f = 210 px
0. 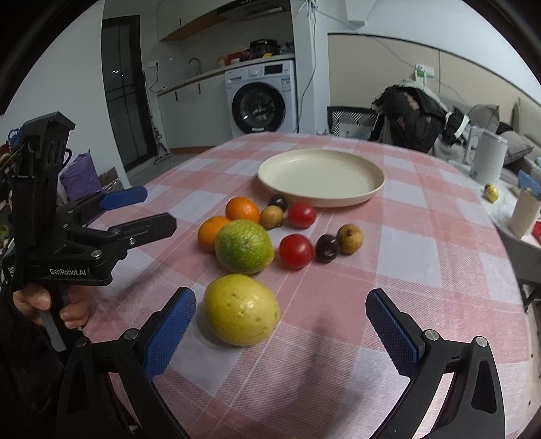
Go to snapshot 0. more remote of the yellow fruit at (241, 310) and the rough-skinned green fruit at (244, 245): the rough-skinned green fruit
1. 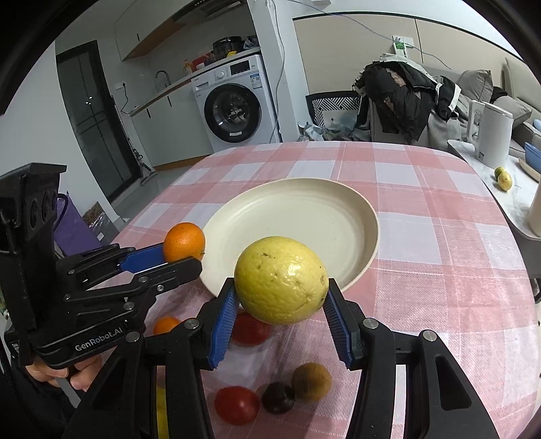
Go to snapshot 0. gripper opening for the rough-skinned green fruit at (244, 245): 4.7 cm
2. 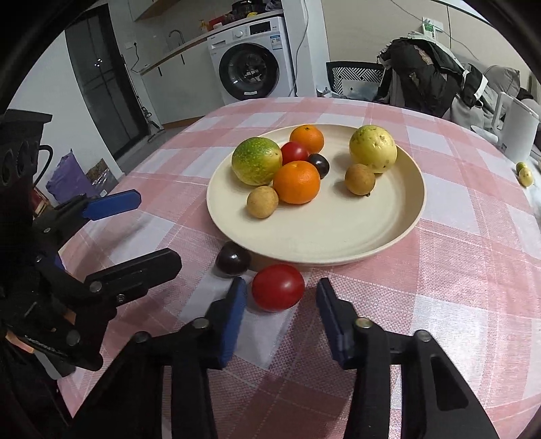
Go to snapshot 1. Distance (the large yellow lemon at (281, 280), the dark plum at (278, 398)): 8.5 cm
